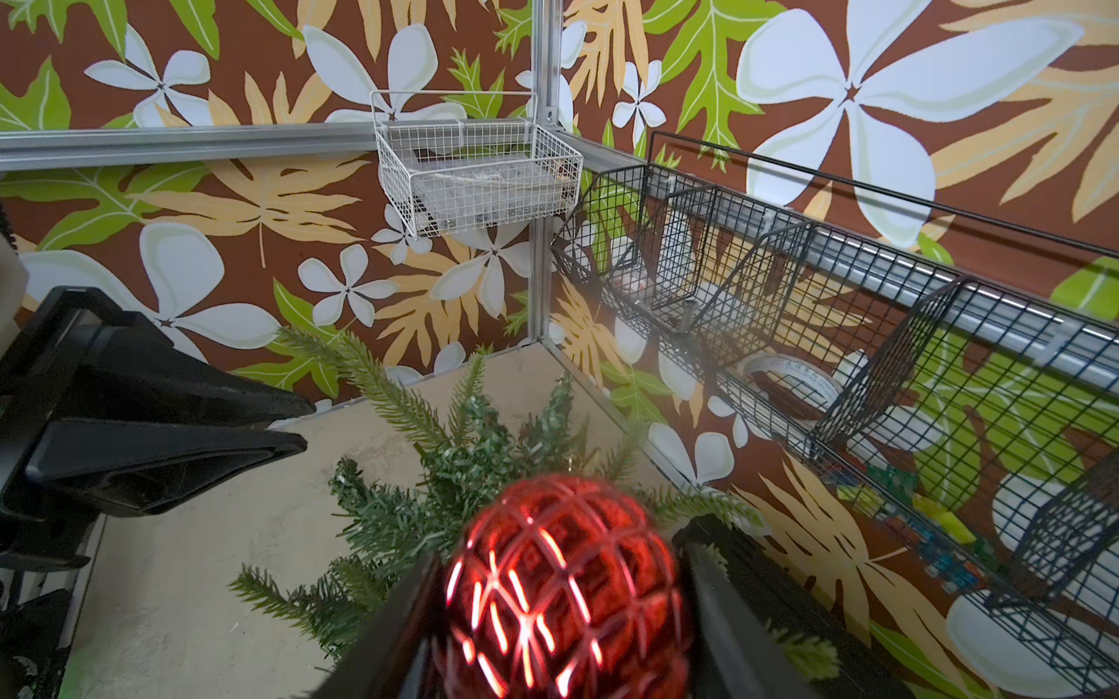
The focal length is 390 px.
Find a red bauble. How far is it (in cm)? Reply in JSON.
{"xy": [569, 620], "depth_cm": 6.5}
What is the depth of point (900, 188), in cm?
31.6
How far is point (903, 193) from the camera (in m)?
0.32
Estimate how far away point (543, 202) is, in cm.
59.7
